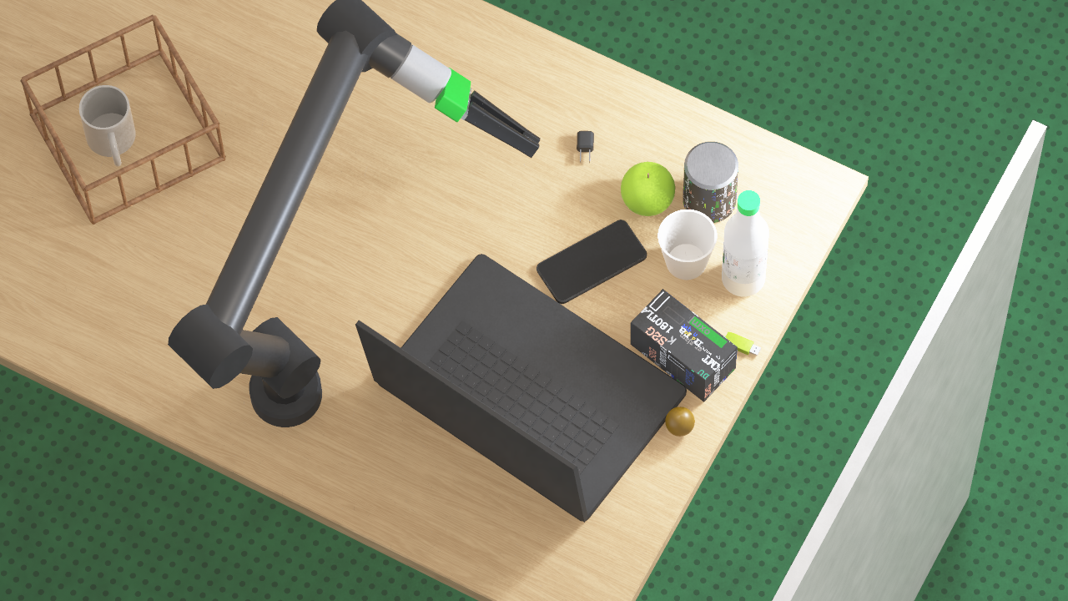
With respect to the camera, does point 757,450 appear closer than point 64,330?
No

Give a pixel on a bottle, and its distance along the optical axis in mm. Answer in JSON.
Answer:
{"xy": [745, 247], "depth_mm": 5337}

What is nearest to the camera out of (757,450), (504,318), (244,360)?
(244,360)

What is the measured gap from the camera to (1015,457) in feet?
20.819

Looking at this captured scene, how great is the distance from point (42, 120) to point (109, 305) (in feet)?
0.912

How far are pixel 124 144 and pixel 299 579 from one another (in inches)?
38.93

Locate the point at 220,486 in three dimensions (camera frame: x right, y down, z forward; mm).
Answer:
(-497, 295, 6346)

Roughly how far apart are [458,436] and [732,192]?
50.7 centimetres

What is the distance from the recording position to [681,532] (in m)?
6.299

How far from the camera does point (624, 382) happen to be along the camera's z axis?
17.718 feet

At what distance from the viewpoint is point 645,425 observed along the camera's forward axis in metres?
5.373

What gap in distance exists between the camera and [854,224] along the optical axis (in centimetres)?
652.9

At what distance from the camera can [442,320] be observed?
5.445m

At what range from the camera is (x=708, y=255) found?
541.1 centimetres

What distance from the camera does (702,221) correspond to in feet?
17.860

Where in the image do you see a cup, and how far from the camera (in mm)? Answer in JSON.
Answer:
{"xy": [687, 243], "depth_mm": 5497}

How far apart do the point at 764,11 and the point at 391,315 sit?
1.462 m

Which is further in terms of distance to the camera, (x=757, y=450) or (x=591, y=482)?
(x=757, y=450)

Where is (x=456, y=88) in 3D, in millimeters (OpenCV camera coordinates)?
(-105, -287, 5426)
